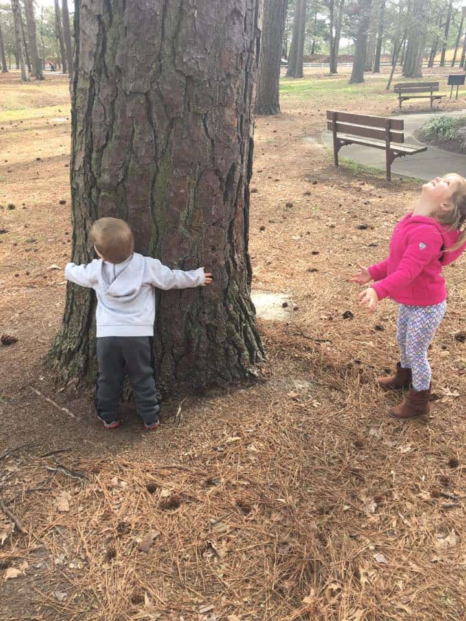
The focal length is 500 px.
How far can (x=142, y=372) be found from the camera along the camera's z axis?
2.73 meters

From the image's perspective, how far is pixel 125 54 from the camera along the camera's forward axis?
95.0 inches

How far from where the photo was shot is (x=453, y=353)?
3729mm

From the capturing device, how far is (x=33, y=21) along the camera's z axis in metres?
32.2

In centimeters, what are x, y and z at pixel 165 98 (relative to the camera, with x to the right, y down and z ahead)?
(-33, -105, 249)

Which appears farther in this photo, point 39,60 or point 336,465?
point 39,60

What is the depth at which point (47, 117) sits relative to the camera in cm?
1808

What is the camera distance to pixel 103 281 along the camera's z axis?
2715mm

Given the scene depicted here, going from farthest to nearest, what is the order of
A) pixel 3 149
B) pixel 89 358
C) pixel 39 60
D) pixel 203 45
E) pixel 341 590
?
pixel 39 60 > pixel 3 149 > pixel 89 358 > pixel 203 45 > pixel 341 590

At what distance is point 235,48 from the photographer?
2.57 metres

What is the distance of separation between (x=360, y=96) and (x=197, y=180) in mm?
25277

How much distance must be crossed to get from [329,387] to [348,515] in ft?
3.39

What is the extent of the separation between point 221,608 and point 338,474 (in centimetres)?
92

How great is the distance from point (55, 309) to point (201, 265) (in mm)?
1989

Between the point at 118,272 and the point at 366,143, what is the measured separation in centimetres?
811

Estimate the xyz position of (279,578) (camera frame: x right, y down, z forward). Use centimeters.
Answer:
(19, 110, 206)

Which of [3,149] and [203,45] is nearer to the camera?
[203,45]

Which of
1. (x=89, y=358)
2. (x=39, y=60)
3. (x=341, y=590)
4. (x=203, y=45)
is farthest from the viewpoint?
(x=39, y=60)

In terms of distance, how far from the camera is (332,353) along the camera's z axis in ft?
12.0

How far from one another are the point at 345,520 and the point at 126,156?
81.9 inches

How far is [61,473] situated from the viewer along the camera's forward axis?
252 cm

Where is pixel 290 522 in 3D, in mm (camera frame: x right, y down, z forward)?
(262, 970, 2297)

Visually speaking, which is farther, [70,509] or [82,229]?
[82,229]
